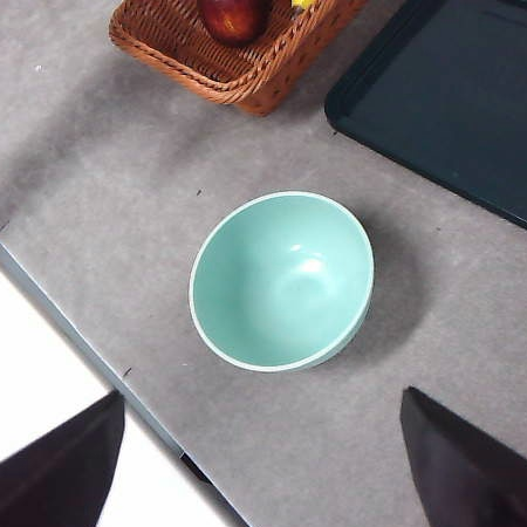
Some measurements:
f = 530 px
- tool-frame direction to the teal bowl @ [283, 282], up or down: down
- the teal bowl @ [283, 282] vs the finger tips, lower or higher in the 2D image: higher
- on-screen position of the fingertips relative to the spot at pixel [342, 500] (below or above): above
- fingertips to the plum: 41.1 centimetres
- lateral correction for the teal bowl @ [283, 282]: right
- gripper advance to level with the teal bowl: 24.5 centimetres
